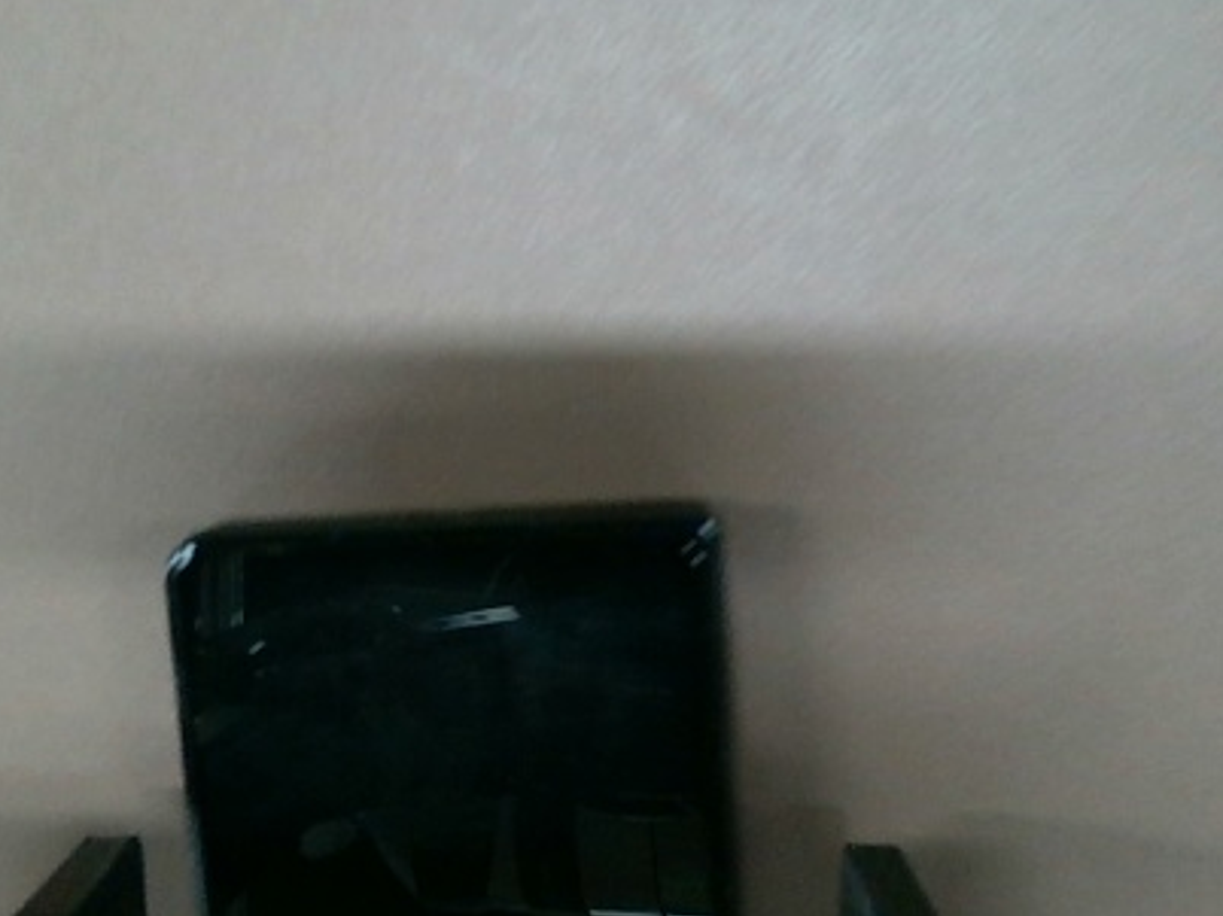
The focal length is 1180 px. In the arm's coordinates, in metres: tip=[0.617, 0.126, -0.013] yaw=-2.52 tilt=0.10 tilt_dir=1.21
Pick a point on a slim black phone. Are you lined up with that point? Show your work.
Slim black phone: at (460, 823)
Where the gripper would land: (495, 870)
Error right in the picture: about -0.002 m
Error up in the picture: about 0.014 m
Picture right, in the arm's axes = (cos(yaw), sin(yaw)) = (cos(-2.52), sin(-2.52)) = (-0.813, -0.582)
Picture up, in the arm's axes = (-sin(yaw), cos(yaw)) = (0.582, -0.813)
Move = error right * picture right + error up * picture up = -0.002 * (-0.813, -0.582) + 0.014 * (0.582, -0.813) = (0.010, -0.010) m
Target = tip + move = (0.617, 0.126) + (0.010, -0.010) = (0.627, 0.116) m
Distance to move = sqrt(0.010^2 + (-0.010)^2) = 0.014 m
Lined up (within 0.02 m)? 0.014 < 0.02, so yes
